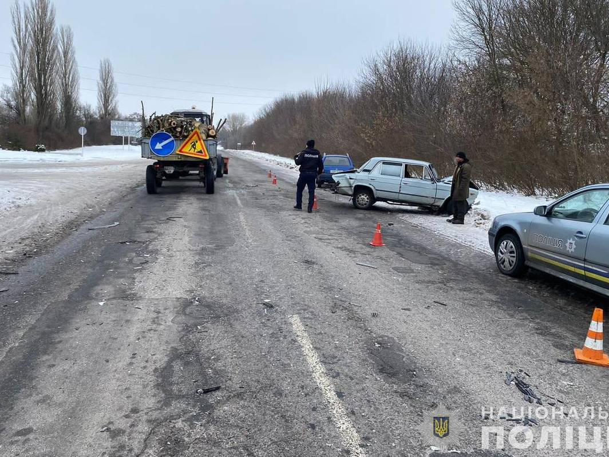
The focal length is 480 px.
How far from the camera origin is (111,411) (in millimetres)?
3323

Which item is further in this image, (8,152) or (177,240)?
(8,152)

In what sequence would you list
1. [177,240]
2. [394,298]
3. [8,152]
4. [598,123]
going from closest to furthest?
[394,298], [177,240], [598,123], [8,152]

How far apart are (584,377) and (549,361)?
321mm

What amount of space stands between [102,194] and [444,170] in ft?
51.7

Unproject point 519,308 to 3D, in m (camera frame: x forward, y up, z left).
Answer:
(5.75, -0.97, -2.60)

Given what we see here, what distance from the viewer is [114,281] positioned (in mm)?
6329

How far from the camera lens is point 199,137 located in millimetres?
15455

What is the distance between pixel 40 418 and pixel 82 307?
2.28 meters

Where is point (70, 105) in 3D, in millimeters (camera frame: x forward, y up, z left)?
(61149, 15807, 30031)

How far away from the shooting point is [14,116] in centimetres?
5316

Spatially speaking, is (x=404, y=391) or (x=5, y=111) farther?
(x=5, y=111)

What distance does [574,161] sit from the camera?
14.5 metres

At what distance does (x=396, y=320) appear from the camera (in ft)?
17.0

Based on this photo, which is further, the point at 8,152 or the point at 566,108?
the point at 8,152

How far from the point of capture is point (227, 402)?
3450 mm

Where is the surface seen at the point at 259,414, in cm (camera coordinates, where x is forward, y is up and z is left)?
(332, -129, 31)

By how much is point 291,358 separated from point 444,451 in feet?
5.14

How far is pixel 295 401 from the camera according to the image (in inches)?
137

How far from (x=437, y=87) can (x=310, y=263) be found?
24.7 m

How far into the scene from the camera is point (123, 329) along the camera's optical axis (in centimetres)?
475

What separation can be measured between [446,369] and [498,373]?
425mm

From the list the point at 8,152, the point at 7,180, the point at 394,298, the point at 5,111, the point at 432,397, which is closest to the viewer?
the point at 432,397
